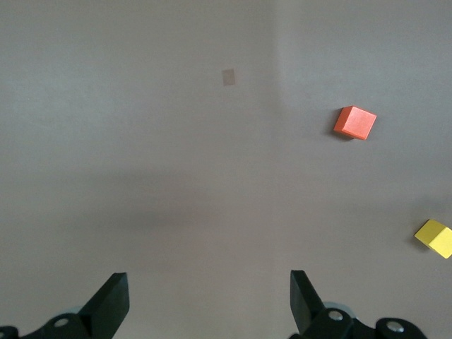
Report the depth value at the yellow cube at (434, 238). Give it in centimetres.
54.3
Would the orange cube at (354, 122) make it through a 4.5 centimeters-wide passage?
No
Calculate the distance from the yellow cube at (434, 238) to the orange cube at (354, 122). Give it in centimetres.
29.1
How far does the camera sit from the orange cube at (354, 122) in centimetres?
49.8
